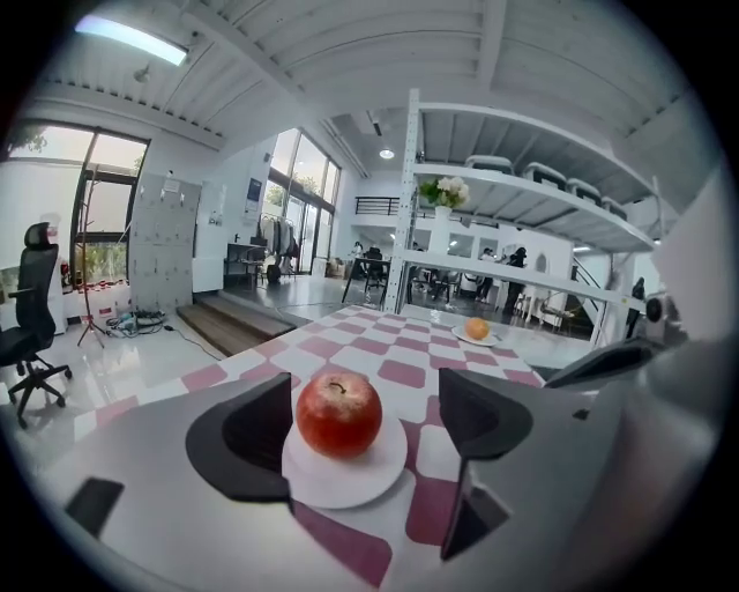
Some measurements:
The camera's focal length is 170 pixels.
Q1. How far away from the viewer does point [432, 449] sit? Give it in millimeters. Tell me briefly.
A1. Relative to the camera, point [432, 449] sits at a depth of 148 mm.

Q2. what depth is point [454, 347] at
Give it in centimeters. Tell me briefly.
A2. Along the camera's viewing axis, point [454, 347] is 43.3 cm out.

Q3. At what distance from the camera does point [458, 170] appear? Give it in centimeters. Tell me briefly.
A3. In camera coordinates, point [458, 170] has a depth of 65.6 cm.

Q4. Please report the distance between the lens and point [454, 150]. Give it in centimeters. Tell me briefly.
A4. Point [454, 150] is at a depth of 100.7 cm.

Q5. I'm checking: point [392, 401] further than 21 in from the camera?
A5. No.

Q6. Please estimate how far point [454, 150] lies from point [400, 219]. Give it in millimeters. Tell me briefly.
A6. Point [454, 150] and point [400, 219] are 892 mm apart.

